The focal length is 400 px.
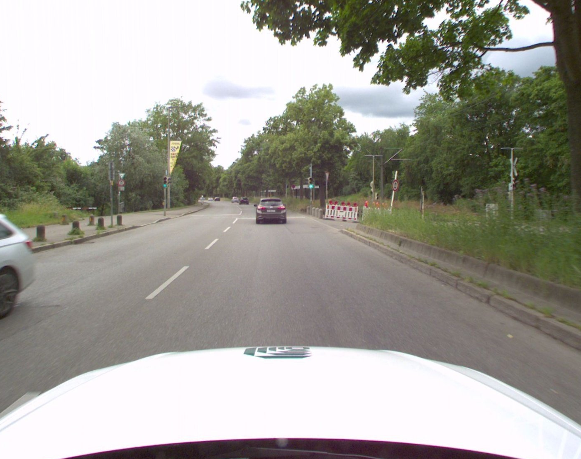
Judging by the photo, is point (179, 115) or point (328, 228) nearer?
point (328, 228)

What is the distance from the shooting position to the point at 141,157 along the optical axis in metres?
43.3

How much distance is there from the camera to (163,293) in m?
6.58

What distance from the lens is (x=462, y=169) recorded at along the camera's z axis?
42.5 m

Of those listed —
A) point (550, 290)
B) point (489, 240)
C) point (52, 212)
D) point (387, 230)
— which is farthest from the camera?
point (52, 212)

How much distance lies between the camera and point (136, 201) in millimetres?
45440

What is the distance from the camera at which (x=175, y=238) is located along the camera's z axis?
49.2 ft

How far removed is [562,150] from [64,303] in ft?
110

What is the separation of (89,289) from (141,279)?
1.04m

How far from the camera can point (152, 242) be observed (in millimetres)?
13990

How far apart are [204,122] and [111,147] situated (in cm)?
1480

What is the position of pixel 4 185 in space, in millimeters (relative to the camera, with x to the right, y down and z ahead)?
(-17837, -2696, 24057)

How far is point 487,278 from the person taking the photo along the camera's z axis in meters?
6.68

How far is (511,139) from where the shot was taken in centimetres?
4048

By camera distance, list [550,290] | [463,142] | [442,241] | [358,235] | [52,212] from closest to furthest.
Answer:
[550,290] < [442,241] < [358,235] < [52,212] < [463,142]

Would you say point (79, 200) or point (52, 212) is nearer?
point (52, 212)

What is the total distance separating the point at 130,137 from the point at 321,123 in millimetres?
22262

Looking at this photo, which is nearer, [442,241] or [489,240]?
[489,240]

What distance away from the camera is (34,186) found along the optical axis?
26.5m

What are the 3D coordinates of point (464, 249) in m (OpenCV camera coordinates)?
(3.21, 0.34, 7.69)

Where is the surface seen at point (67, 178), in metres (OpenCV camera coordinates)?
(-23.61, -5.30, 40.97)

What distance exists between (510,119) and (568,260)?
40.0 m

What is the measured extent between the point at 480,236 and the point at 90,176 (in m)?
49.4
